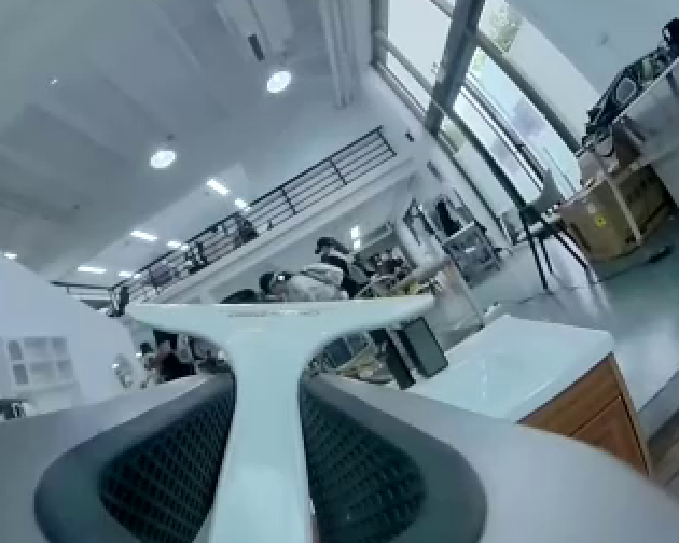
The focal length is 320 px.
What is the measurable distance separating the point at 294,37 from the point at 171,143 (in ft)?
11.265

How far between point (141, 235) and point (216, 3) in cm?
562.2

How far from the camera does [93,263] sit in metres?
7.064

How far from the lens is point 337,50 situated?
16.414 ft

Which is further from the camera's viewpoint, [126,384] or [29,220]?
[29,220]

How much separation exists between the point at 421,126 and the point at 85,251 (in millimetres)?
8457

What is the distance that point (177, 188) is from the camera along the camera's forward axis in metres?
6.789

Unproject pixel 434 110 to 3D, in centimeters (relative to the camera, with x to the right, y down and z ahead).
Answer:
(165.2, -256.4, 495.2)

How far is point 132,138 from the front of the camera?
530.9 cm

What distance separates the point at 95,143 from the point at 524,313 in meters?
7.139

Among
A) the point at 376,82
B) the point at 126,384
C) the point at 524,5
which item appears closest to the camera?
the point at 524,5

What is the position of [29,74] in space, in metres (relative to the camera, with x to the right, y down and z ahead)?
(-1.536, -0.940, 0.961)

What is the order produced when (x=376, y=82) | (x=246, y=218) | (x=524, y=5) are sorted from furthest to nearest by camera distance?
1. (x=246, y=218)
2. (x=376, y=82)
3. (x=524, y=5)

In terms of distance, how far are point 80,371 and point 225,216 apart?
4.587m

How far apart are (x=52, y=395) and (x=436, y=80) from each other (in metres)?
6.371

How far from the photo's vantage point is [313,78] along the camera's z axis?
609.0cm

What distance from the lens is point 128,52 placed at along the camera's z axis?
364.4 centimetres

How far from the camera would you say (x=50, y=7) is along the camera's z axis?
818 millimetres

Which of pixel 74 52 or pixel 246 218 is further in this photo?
pixel 246 218

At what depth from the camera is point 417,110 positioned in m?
5.543

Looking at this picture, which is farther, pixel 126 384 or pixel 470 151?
pixel 470 151

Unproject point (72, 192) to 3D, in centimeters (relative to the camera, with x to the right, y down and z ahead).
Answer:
(-598.6, -157.3, 562.3)

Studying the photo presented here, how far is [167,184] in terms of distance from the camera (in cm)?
662.8
